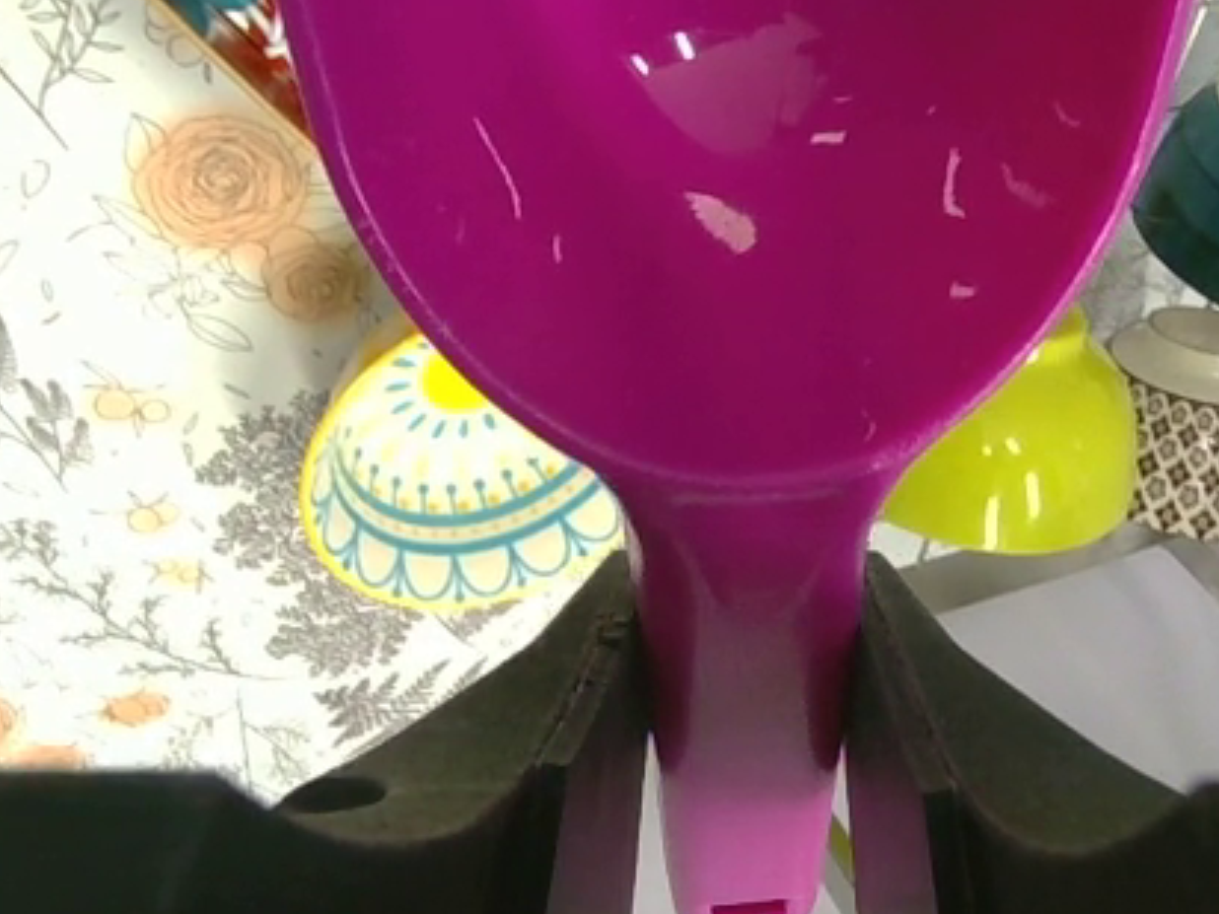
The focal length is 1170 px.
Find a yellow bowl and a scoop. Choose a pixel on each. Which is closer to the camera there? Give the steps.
Yellow bowl: pixel (1034, 474), depth ≈ 35.7 cm
Scoop: pixel (738, 42), depth ≈ 8.2 cm
Depths: 8.2 < 35.7
Answer: scoop
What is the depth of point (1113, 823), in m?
0.07
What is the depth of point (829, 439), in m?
0.09
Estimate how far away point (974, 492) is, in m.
0.36
